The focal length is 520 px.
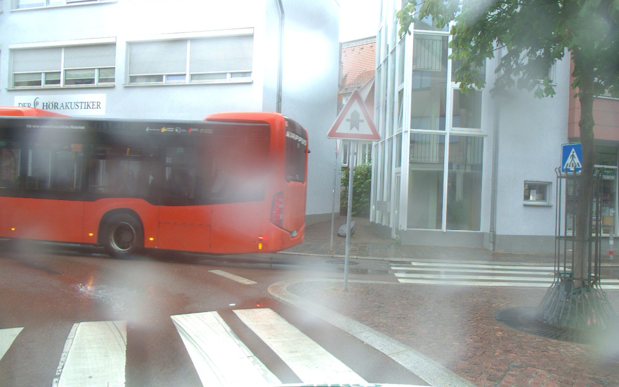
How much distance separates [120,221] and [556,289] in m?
8.36

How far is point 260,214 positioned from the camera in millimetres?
10237

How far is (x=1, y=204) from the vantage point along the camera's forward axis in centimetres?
1130

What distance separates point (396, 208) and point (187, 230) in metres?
8.61

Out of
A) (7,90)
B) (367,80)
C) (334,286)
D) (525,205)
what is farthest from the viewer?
(367,80)

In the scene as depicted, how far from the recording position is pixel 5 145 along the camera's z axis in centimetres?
1230

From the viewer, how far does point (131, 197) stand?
427 inches

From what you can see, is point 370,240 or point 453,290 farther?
point 370,240

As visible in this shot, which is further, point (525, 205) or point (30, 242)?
point (525, 205)

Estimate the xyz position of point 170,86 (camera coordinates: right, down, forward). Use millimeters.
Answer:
(-4644, -3198, 16819)

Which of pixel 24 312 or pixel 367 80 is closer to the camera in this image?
pixel 24 312

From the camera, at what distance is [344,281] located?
8.62 metres

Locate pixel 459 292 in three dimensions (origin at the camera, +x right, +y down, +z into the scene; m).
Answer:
(2.24, 1.50, 8.07)

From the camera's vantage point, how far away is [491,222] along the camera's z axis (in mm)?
16075

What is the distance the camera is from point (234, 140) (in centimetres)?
1039

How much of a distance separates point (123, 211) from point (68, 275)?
1770 mm

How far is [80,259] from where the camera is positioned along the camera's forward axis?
1086 cm

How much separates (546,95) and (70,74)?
15.9m

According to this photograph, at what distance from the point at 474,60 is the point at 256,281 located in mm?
4770

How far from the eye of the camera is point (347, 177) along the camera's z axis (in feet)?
87.9

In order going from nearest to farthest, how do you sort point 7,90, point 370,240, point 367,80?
point 370,240, point 7,90, point 367,80

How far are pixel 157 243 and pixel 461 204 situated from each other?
11914 millimetres

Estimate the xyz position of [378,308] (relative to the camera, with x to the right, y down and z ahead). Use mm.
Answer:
(862, 1510, 7005)
